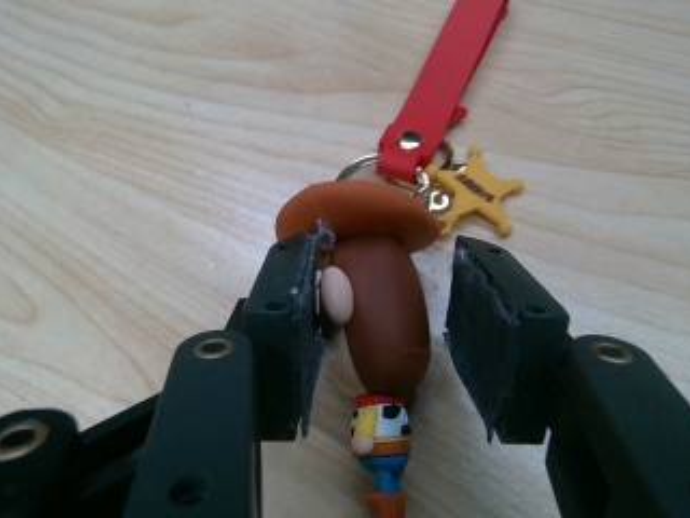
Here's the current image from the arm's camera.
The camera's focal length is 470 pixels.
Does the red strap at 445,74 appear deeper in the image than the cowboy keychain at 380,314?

yes

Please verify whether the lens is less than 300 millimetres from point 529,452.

yes

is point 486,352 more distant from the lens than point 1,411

no

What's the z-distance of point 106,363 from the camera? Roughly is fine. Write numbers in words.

one hundred twenty-one millimetres

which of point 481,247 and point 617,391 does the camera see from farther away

point 481,247

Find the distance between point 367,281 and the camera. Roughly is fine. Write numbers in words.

ninety-two millimetres

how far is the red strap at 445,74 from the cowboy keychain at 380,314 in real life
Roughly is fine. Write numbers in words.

one hundred four millimetres

